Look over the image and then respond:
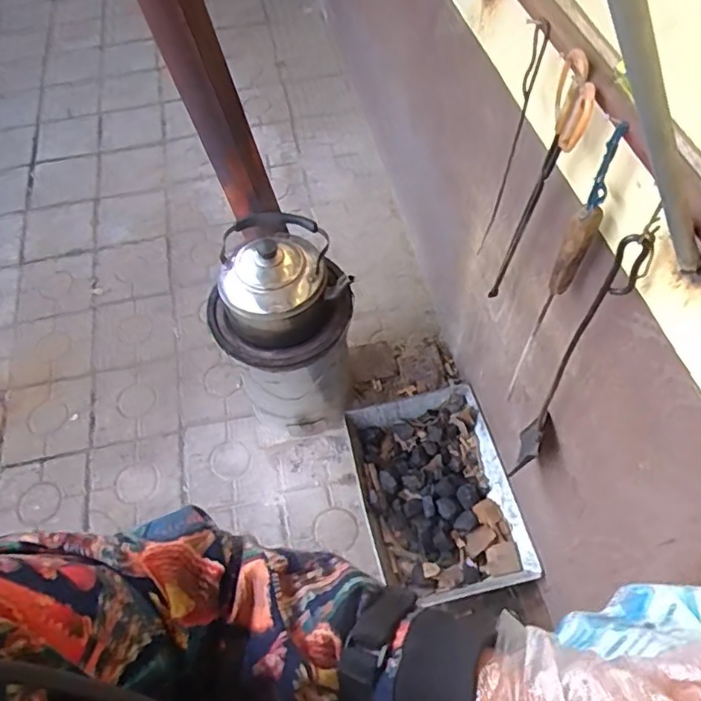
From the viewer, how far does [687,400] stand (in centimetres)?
66.0

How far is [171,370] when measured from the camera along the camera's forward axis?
1607mm

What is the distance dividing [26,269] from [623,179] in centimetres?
176.5

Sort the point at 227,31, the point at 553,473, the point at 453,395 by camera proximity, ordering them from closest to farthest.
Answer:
the point at 553,473 < the point at 453,395 < the point at 227,31

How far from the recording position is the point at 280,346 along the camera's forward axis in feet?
3.734

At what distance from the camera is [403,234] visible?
1816mm

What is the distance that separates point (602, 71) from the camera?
643 mm

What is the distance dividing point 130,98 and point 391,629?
7.970ft

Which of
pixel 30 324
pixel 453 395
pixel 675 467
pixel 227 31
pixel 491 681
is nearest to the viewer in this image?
pixel 491 681

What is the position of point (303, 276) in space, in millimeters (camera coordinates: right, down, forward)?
(-86, -136, 1075)

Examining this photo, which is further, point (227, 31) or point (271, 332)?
point (227, 31)

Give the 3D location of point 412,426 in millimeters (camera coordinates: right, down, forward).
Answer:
(151, 188, 1436)

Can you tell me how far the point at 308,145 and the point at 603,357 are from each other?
4.943 feet

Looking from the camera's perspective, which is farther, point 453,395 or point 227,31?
point 227,31

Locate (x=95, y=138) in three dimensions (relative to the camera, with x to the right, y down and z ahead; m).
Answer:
(-0.936, -0.780, 2.152)

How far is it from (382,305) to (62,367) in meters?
0.930

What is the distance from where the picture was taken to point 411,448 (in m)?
1.424

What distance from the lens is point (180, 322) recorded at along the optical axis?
1.741 m

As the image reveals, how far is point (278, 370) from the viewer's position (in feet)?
3.801

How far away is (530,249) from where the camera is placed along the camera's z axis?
979 mm

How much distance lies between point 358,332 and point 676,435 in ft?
3.247

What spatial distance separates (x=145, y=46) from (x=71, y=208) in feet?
2.710

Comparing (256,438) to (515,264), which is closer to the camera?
(515,264)
